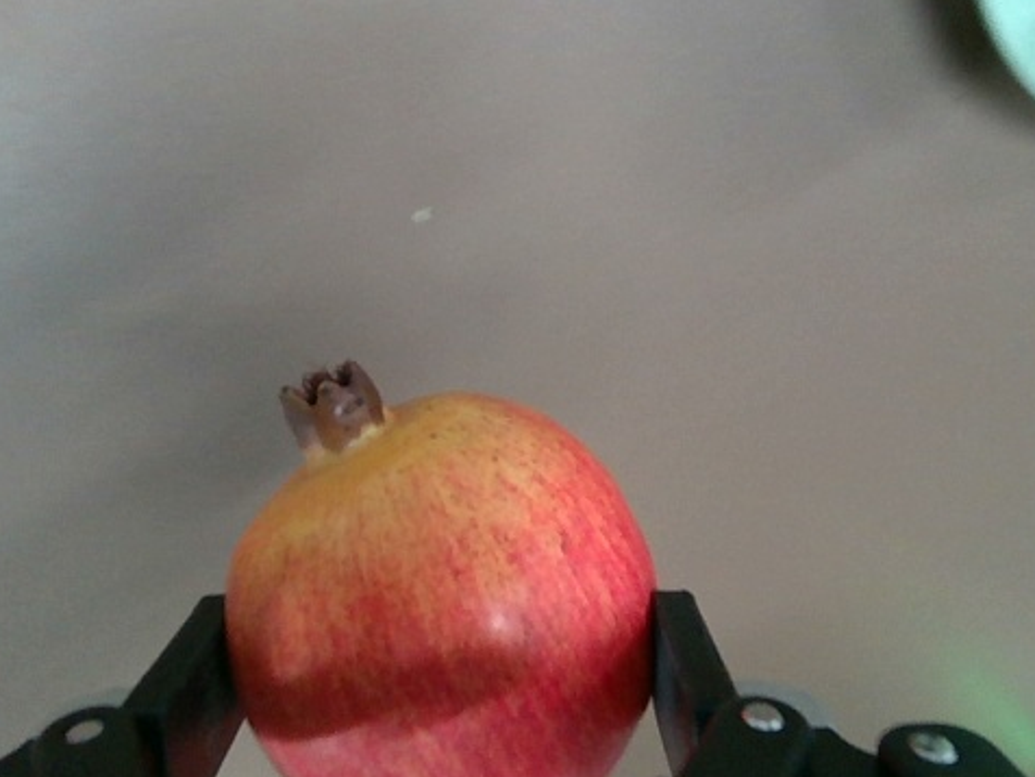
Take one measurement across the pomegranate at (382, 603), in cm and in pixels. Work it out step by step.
True size ≈ 7.0 cm
Endpoints: (232, 566), (648, 669)
Apparent size = √((648 - 232)² + (669 - 566)²) = 429 px
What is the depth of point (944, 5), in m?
0.329
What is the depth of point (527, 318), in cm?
36.9
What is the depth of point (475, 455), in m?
0.136
